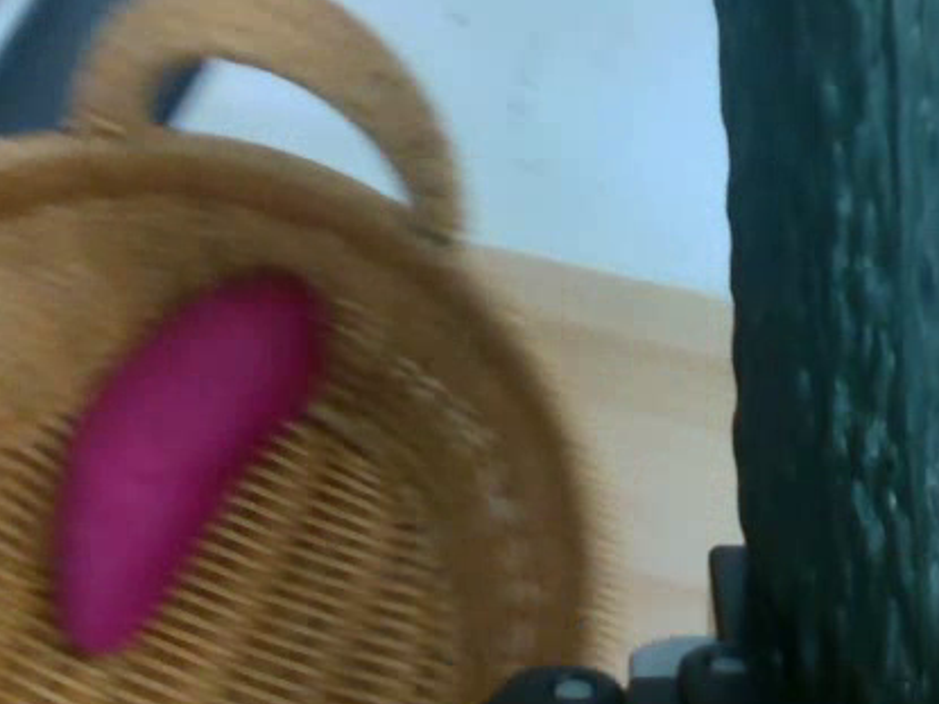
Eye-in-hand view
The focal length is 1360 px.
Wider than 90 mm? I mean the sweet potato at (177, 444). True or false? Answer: false
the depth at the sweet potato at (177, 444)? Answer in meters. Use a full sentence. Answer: The sweet potato at (177, 444) sits 0.360 m from the camera.
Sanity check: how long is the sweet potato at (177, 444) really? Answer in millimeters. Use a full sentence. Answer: Based on the photo, the length of the sweet potato at (177, 444) is estimated at 104 mm.
